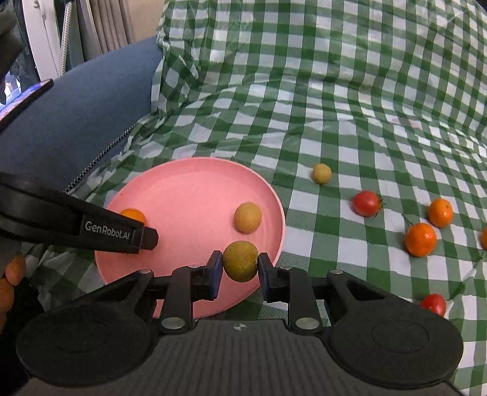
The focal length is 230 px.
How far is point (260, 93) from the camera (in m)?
0.449
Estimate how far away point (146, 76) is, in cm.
34.4
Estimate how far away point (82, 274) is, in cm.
18.9
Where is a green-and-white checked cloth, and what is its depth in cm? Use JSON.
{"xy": [373, 90], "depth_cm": 43.2}
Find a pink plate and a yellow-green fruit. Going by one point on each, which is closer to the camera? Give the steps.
Pink plate: pixel (190, 199), depth ≈ 26.8 cm
Yellow-green fruit: pixel (240, 255), depth ≈ 13.8 cm
Compare the depths: 13.8 < 26.8
Closer to the camera: yellow-green fruit
